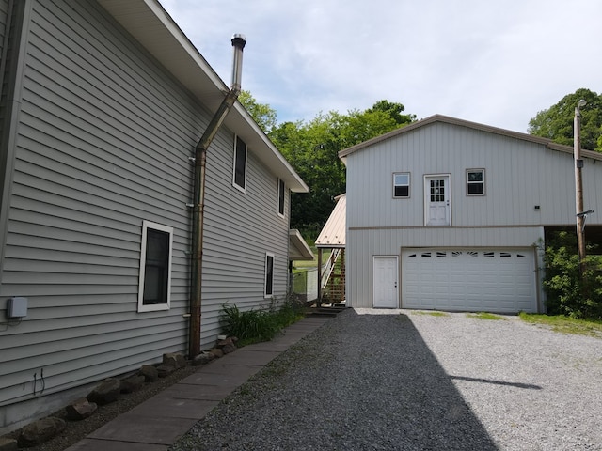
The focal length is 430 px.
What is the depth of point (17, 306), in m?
3.627
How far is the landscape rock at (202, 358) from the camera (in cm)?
664.5
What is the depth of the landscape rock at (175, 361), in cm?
610.4
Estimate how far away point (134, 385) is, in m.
4.969
